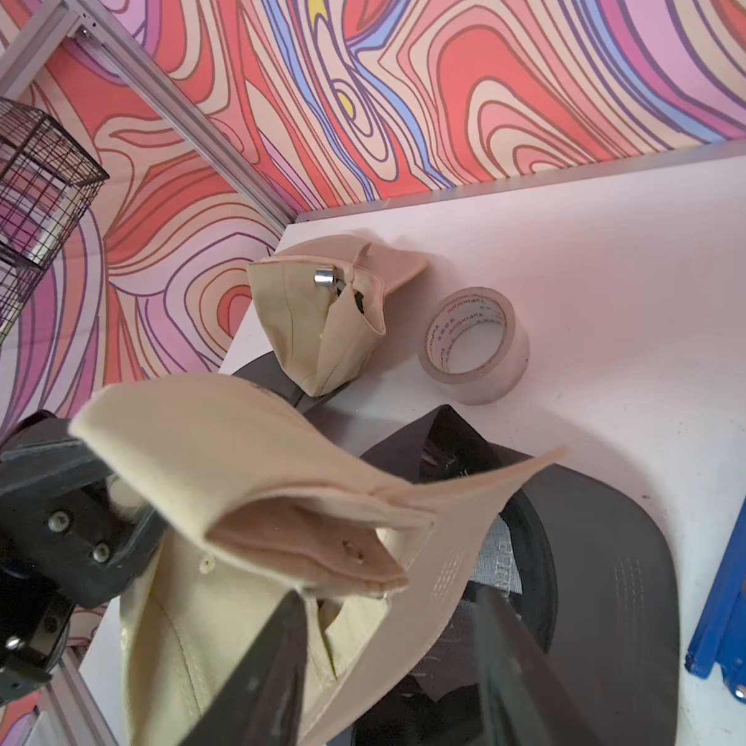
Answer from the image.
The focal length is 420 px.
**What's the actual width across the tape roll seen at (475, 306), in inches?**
4.2

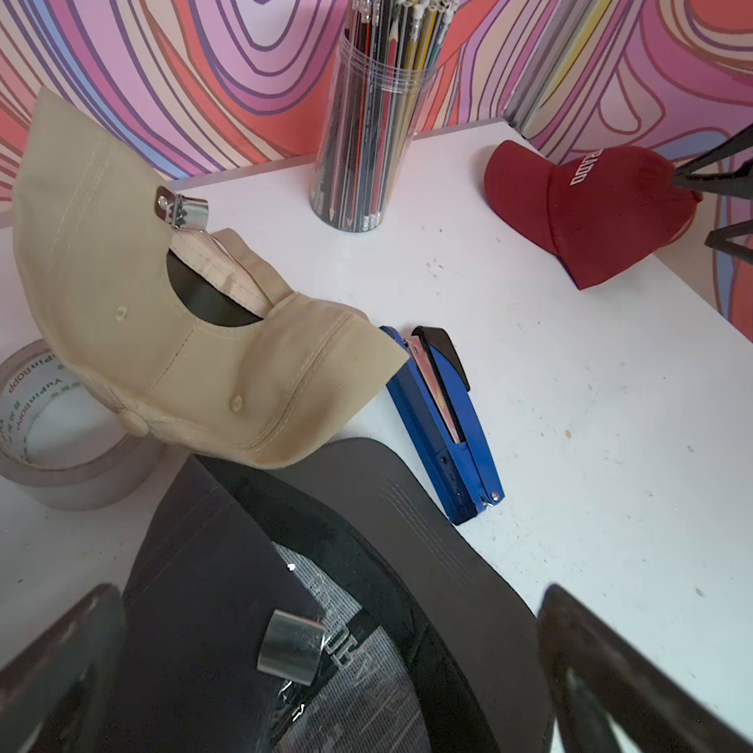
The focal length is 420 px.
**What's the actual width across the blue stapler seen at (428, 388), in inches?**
2.1

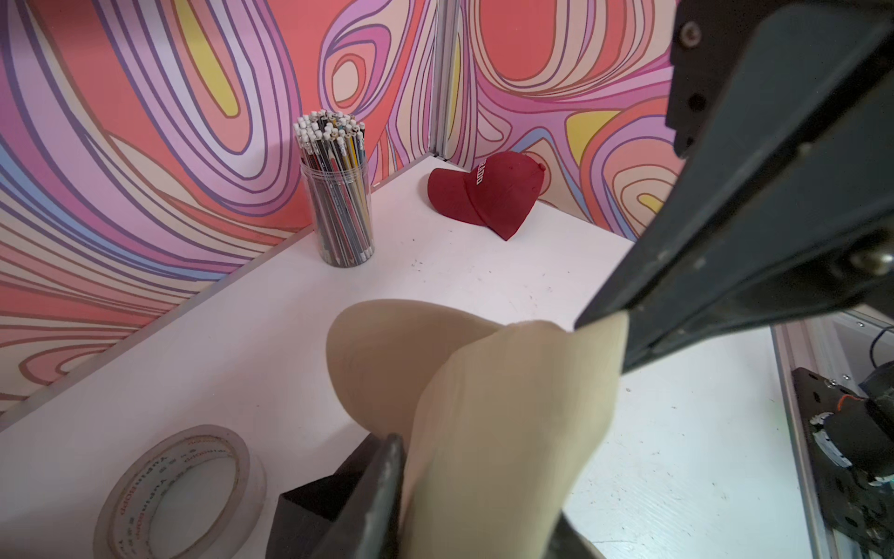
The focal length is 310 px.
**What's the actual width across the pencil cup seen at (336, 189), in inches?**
3.0

